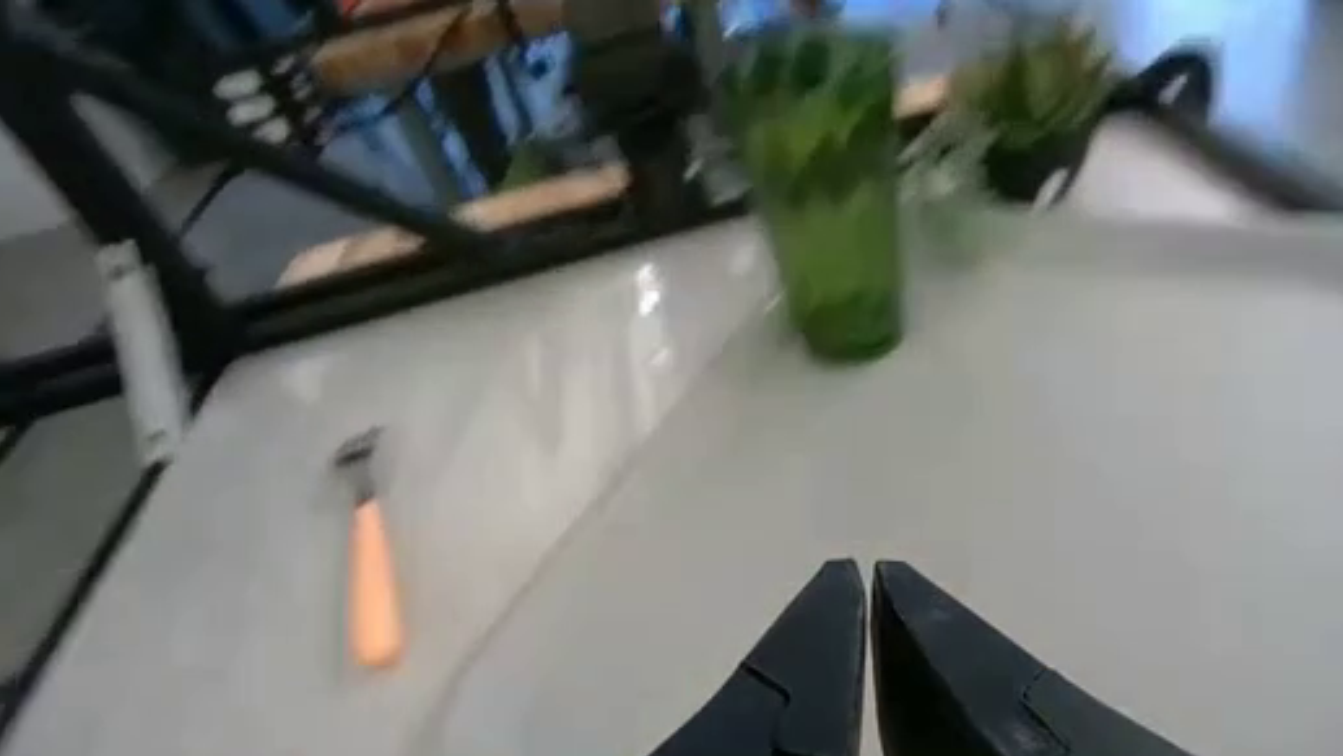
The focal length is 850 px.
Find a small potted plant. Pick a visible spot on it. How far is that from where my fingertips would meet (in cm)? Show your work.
Where the fingertips would meet: pixel (880, 604), depth ≈ 10.9 cm
Small potted plant: pixel (1032, 89), depth ≈ 49.4 cm
Ahead = object depth - fingertip depth = 49.4 - 10.9 = 38.5 cm
Right of the fingertips ≈ 12.7 cm
Down from the fingertips ≈ -23.6 cm
Distance = √(ahead² + right² + down²) = √(38.5² + 12.7² + (-23.6)²) = 46.9 cm
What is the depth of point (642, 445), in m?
0.452
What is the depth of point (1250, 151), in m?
0.537
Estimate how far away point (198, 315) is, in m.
0.609
